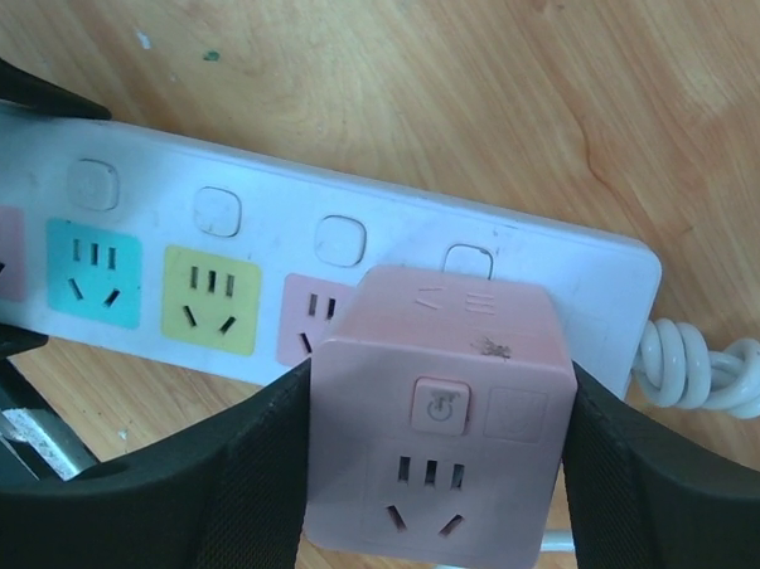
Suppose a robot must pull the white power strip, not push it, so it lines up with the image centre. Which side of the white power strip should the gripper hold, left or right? right
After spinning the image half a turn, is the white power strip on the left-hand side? no
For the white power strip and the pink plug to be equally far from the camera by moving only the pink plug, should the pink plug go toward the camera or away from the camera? away from the camera
